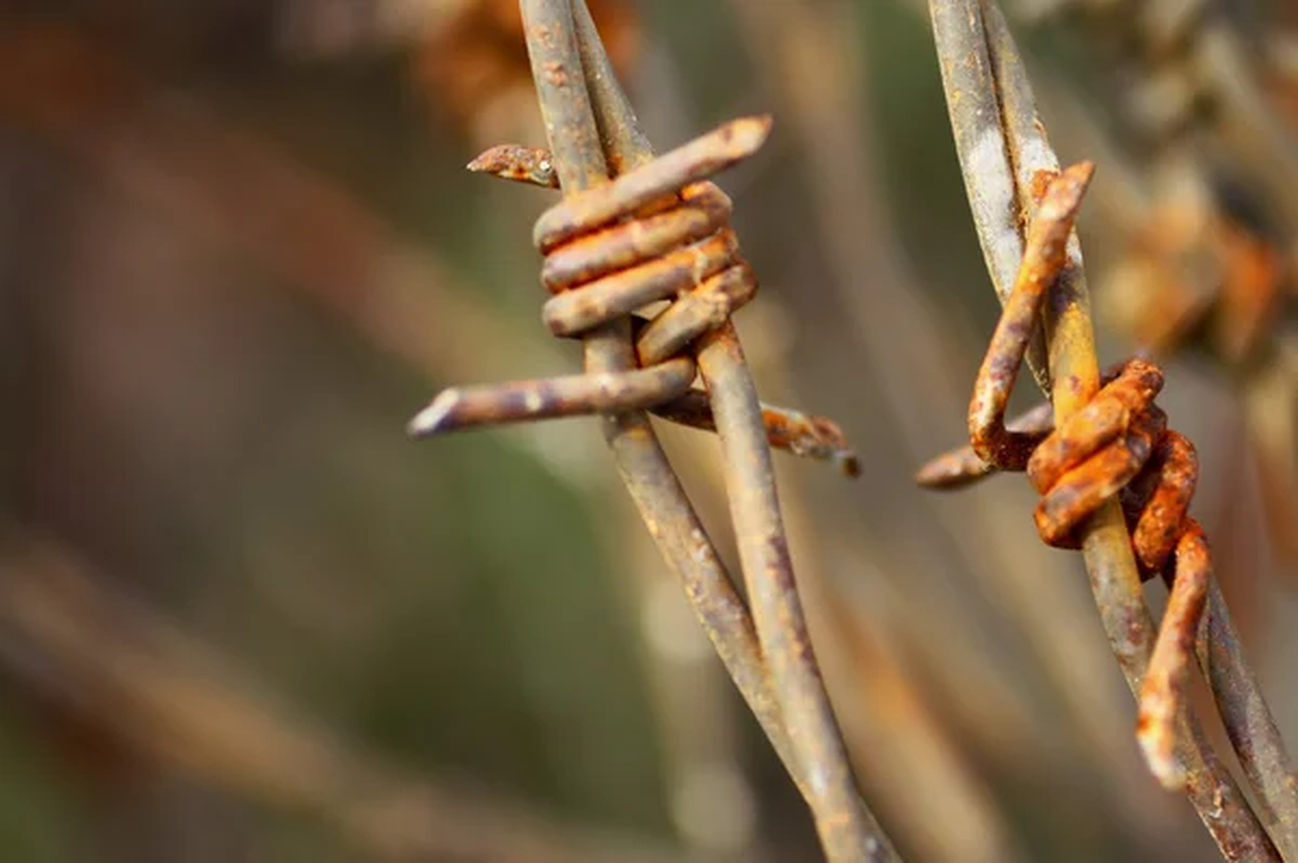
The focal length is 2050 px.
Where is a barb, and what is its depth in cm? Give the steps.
Location: (634, 282)
Opposite edges: (595, 412), (721, 126)
Span in the image = √((721 - 595)² + (412 - 126)²) = 313 px
Real span ≈ 1.6 cm
Depth = focal length · real span / span in the image = 2050 · 1.6 / 313 = 10.5 cm
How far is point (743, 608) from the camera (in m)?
0.106
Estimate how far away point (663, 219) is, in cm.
10.5
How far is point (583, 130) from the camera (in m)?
0.108
